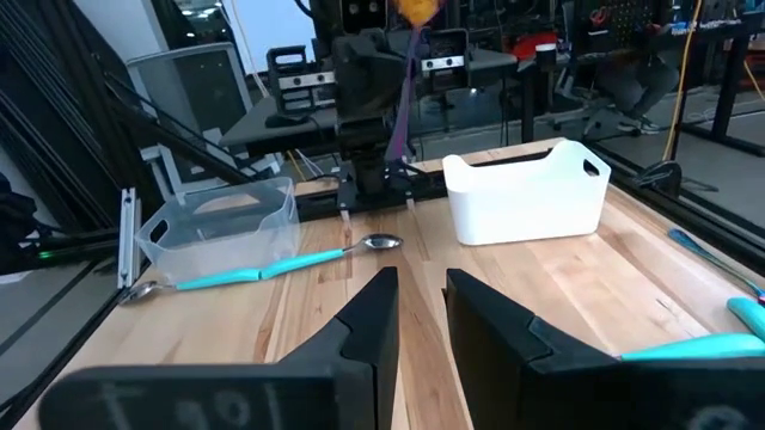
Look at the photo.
How far do I shift left or right to line up with the teal-handled spoon @ (x=380, y=240)? Left by 0.024 metres
fingertips to the teal handle @ (x=726, y=345) under 0.2 metres? Answer yes or no. No
Along the gripper's forward direction, how far do the fingertips have left to the teal-handled spoon @ (x=380, y=240)? About 0.394 metres
